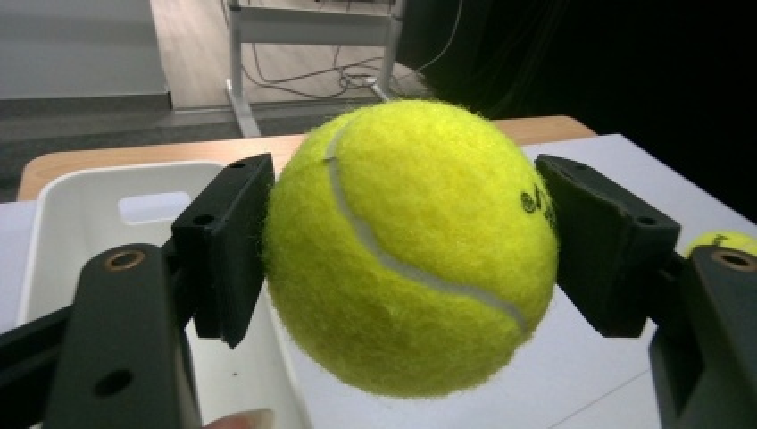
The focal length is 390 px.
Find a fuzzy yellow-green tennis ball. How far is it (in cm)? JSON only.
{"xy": [411, 254], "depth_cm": 5.9}
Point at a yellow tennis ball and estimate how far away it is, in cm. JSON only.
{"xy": [747, 240], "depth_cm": 36.1}
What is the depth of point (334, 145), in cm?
6.6
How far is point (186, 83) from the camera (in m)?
1.851
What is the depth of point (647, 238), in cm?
7.2
